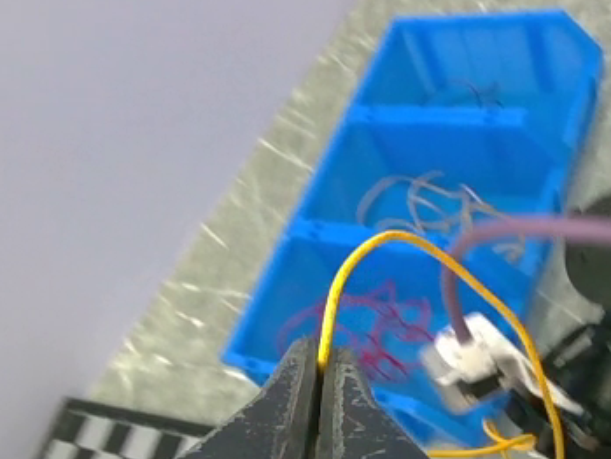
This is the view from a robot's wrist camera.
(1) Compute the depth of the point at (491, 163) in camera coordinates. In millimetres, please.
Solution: 706 mm.
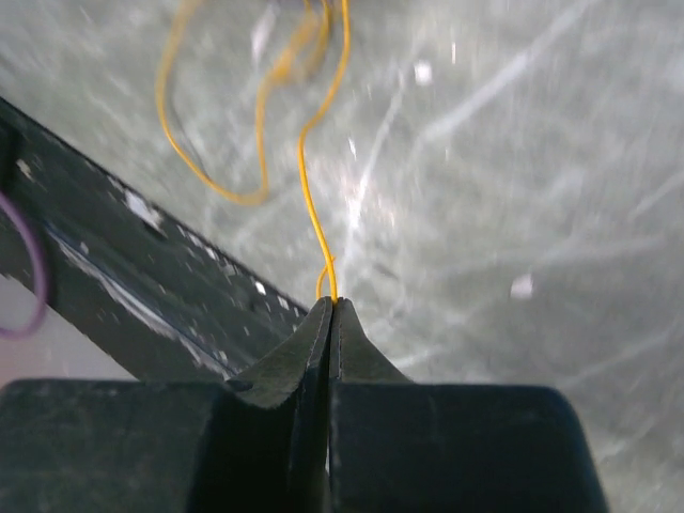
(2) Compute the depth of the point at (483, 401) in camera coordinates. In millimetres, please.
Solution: 33 mm.
